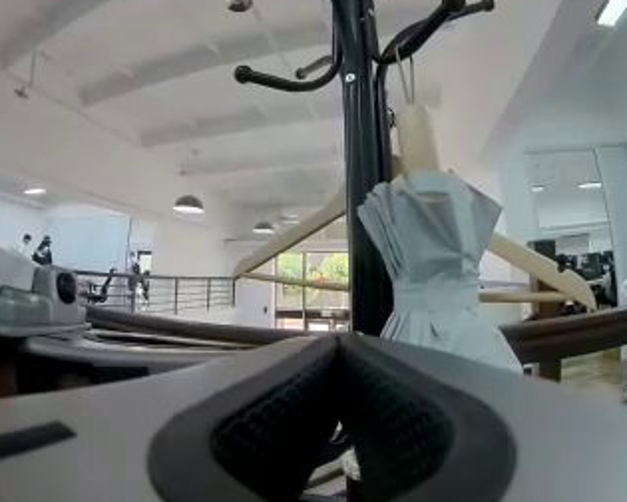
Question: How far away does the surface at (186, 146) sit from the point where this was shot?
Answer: Roughly 16.3 ft.

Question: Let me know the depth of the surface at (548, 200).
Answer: Its depth is about 9.6 ft.

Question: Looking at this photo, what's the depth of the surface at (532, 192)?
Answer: 8.7 ft or so.

